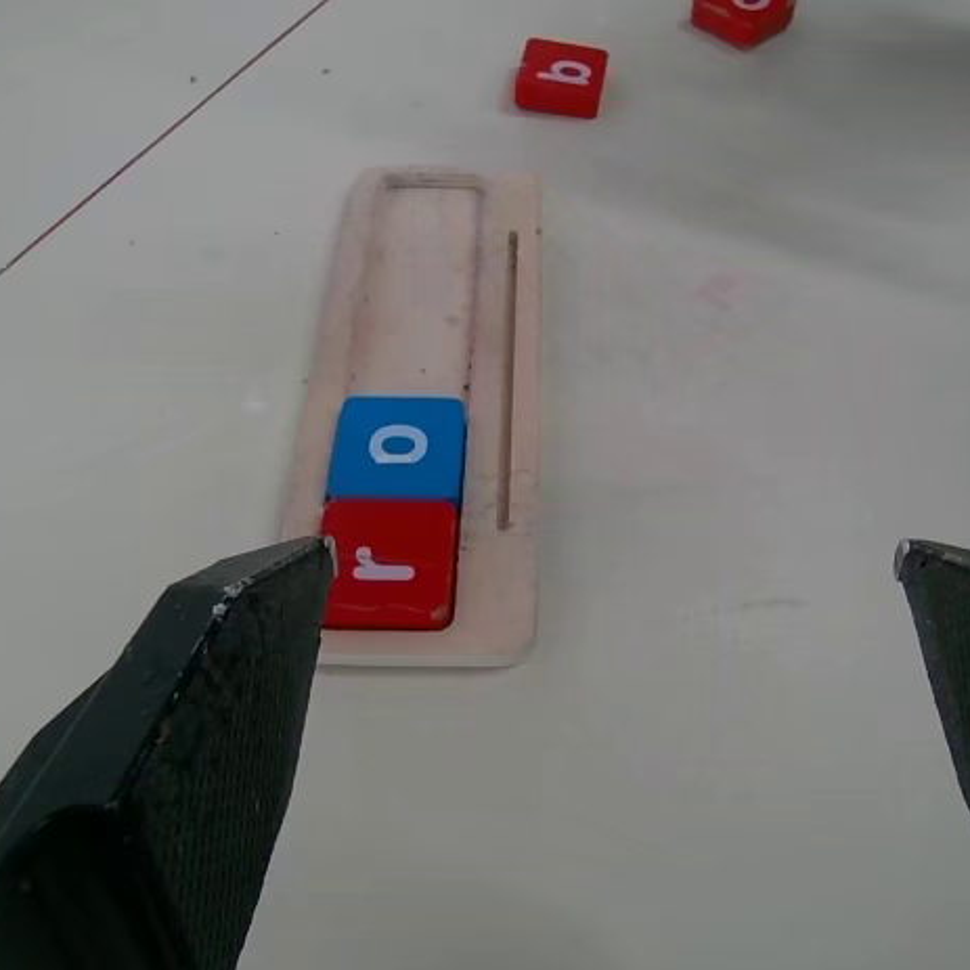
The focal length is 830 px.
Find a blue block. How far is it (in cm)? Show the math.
Pixel: (397, 445)
Endpoints: (334, 445), (463, 451)
Size in the image = √((463 − 334)² + (451 − 445)²) = 129 px
True size ≈ 2.9 cm
Depth = focal length × true size / size in the image = 830 × 2.9 / 129 = 18.7 cm
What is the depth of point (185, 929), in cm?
6.2
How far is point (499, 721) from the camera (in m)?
0.149
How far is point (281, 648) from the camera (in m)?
0.082
